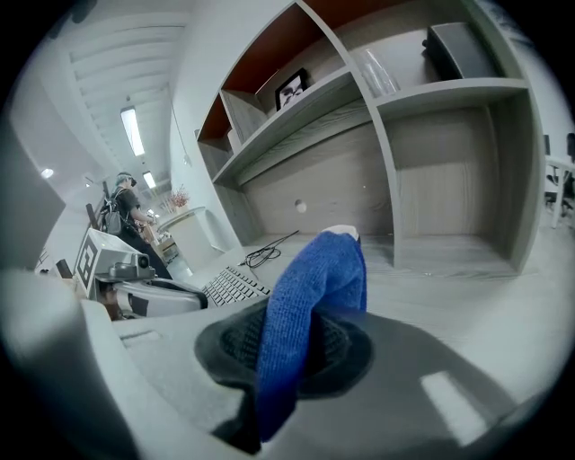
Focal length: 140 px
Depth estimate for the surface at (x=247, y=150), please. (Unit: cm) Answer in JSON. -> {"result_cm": 34.7}
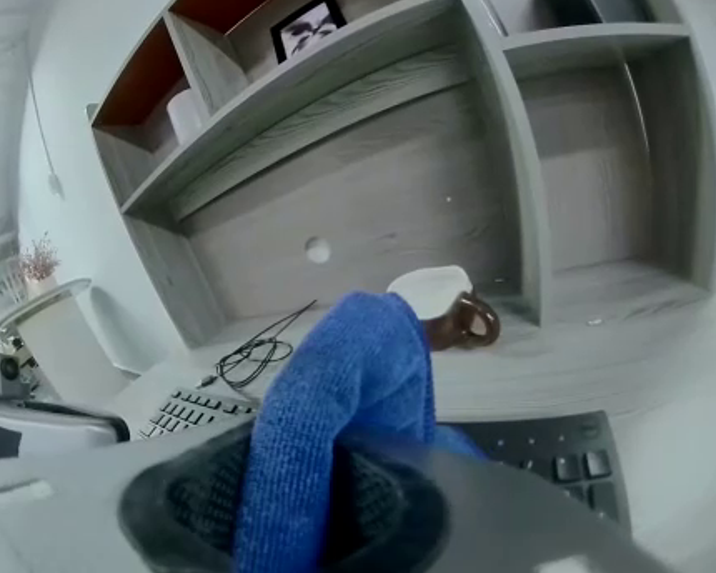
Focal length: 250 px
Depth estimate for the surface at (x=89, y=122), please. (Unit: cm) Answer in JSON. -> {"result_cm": 27.5}
